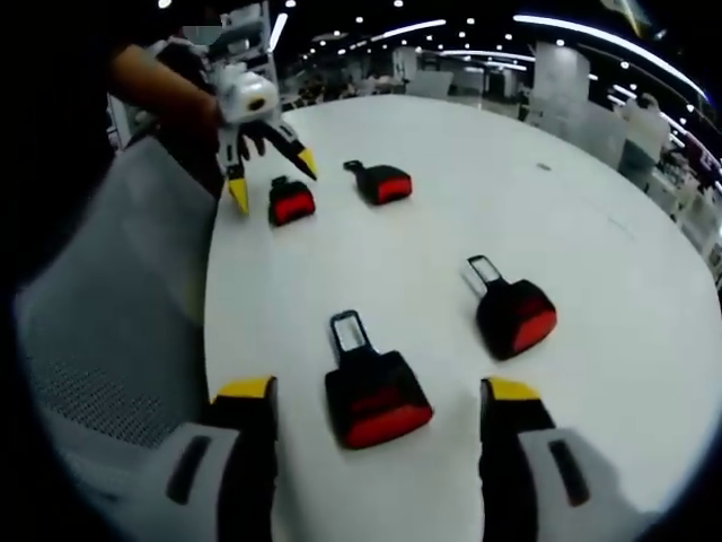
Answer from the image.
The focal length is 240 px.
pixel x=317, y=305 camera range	18.2 cm.
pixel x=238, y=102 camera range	19.5 cm.
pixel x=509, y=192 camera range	28.6 cm.
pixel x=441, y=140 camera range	45.4 cm.
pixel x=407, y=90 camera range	135.7 cm.
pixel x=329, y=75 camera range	378.0 cm.
